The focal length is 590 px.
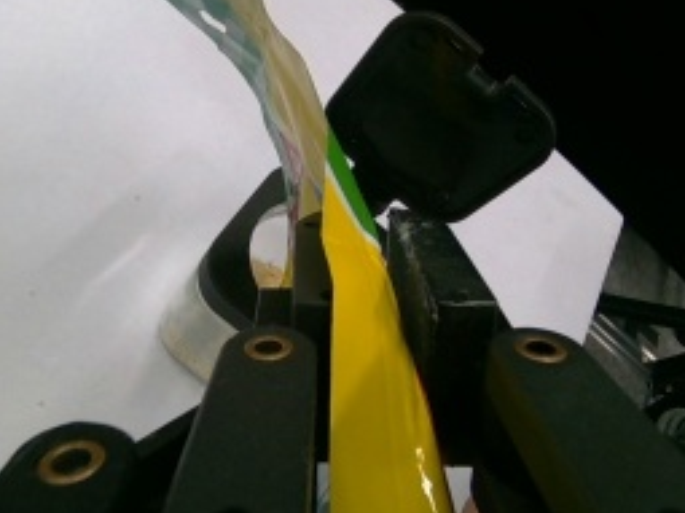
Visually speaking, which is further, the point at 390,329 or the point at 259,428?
the point at 390,329

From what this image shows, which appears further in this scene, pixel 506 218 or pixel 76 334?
pixel 506 218

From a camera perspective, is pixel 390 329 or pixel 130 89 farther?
pixel 130 89

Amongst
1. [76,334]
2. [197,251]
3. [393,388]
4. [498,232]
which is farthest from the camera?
[498,232]

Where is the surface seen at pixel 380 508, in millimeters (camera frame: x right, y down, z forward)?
(4, 29, 66)

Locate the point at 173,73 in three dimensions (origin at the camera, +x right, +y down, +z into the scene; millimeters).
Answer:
(-98, -106, 331)

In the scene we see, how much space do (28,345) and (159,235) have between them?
80 millimetres

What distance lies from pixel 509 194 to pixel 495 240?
46 millimetres

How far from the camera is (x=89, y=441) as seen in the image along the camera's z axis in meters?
0.062

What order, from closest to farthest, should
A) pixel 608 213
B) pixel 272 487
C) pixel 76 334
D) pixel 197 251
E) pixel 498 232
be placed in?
pixel 272 487, pixel 76 334, pixel 197 251, pixel 498 232, pixel 608 213

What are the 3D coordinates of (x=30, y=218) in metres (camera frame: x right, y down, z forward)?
(-0.143, -0.017, 0.259)

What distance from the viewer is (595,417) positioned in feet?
0.211

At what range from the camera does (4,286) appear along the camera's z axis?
24.3 cm

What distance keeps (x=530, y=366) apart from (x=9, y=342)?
0.757 feet

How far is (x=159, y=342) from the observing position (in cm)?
26.6

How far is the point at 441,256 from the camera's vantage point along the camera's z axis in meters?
0.093

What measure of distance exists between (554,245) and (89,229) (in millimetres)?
319

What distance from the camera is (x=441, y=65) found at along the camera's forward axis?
7.92 inches

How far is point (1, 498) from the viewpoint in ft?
0.176

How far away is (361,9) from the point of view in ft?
1.439

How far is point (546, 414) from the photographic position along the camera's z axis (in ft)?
0.212

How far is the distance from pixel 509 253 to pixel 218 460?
0.371 meters

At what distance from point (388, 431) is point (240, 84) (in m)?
0.313
